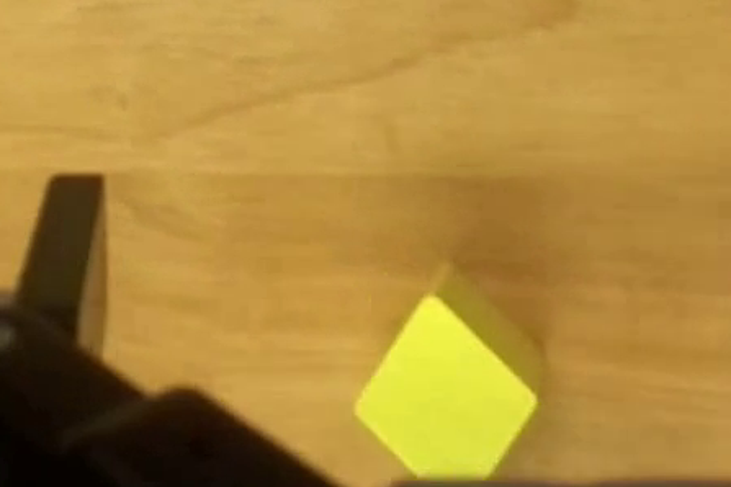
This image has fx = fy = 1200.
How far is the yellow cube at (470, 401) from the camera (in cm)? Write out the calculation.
Actual size ≈ 2.8 cm
Edges: (395, 341), (516, 438)
Apparent size = √((516 − 395)² + (438 − 341)²) = 155 px
Depth = focal length × actual size / apparent size = 1200 × 2.8 / 155 = 21.7 cm
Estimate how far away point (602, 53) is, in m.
0.250
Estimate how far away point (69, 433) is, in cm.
9.4
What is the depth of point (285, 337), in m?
0.273
